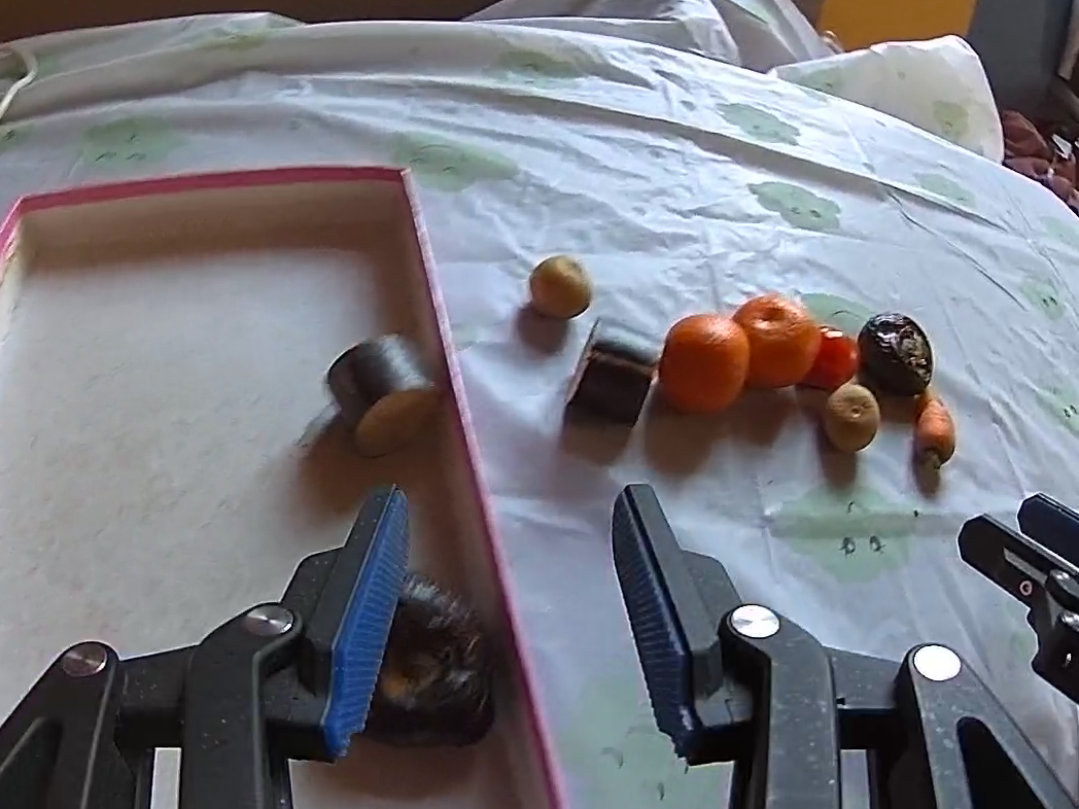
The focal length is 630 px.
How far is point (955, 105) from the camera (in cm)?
58.0
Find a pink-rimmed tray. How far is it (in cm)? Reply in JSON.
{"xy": [434, 339], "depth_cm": 21.5}
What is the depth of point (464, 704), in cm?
13.9
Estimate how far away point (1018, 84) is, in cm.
101.9
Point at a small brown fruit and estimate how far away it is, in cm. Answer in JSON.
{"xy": [560, 285], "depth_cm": 25.5}
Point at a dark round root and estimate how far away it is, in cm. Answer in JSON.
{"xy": [437, 674], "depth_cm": 14.1}
